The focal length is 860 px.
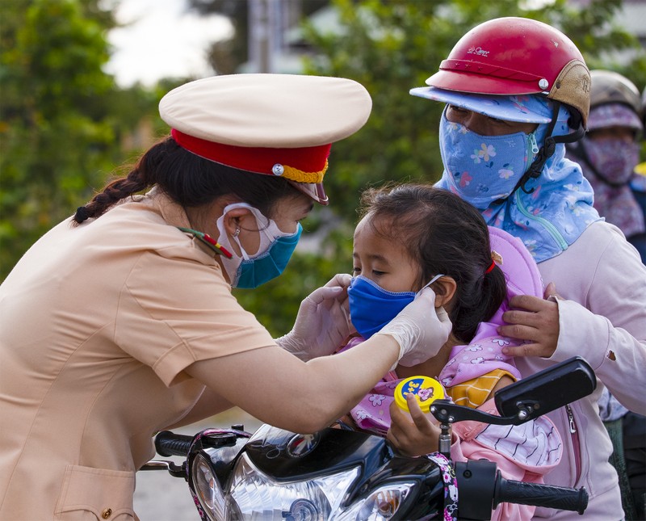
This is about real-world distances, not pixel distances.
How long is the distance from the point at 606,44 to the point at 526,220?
6.25 metres

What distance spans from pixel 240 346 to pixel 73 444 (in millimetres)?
504

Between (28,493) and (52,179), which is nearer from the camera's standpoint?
(28,493)

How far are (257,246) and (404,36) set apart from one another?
668 centimetres

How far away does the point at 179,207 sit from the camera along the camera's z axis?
2.26 meters

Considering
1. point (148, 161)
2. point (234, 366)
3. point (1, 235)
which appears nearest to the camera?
point (234, 366)

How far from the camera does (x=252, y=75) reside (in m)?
2.32

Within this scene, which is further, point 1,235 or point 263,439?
point 1,235

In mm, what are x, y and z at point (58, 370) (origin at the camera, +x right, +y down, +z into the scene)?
(-632, 262, 2064)

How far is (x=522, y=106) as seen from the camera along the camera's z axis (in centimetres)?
261

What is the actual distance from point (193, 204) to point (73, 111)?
7.93m

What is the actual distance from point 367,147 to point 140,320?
6.43m

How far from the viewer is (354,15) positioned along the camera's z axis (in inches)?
342

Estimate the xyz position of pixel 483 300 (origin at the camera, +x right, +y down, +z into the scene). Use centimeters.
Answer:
(47, 12, 253)

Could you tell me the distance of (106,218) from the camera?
7.18 feet

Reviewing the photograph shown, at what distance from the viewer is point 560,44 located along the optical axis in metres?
2.69

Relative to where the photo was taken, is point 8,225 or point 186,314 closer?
point 186,314

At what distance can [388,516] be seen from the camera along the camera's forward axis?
6.07 feet

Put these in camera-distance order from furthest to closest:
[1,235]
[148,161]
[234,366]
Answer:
[1,235]
[148,161]
[234,366]

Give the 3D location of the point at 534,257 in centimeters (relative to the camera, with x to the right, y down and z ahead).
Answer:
(63, -1, 258)

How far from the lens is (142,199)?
2.30 m

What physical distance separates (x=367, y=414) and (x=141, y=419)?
618 mm

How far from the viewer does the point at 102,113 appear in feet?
45.8
